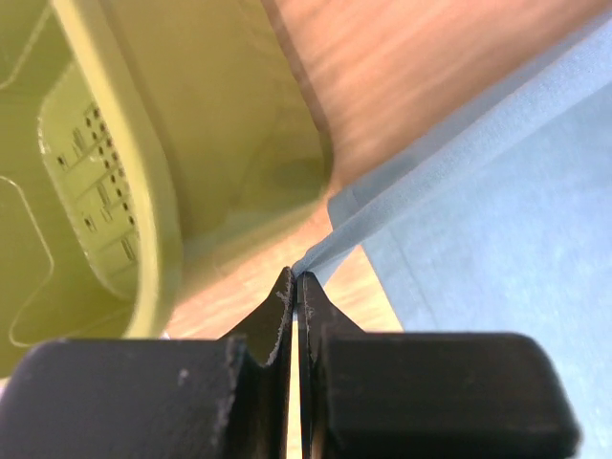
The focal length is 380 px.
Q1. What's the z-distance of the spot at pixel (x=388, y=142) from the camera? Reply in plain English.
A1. The distance between the lens and the spot at pixel (x=388, y=142) is 24.7 centimetres.

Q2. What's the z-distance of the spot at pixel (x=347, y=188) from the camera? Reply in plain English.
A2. The distance between the lens and the spot at pixel (x=347, y=188) is 26.5 centimetres.

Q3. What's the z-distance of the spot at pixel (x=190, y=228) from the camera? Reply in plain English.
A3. The distance between the lens and the spot at pixel (x=190, y=228) is 14.1 centimetres.

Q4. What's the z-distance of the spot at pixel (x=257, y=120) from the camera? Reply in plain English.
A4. The distance between the lens and the spot at pixel (x=257, y=120) is 18.7 centimetres.

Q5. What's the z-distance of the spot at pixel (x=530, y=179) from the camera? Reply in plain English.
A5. The distance between the lens and the spot at pixel (x=530, y=179) is 21.1 centimetres.

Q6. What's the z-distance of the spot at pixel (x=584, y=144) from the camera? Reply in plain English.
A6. The distance between the lens and the spot at pixel (x=584, y=144) is 19.4 centimetres.

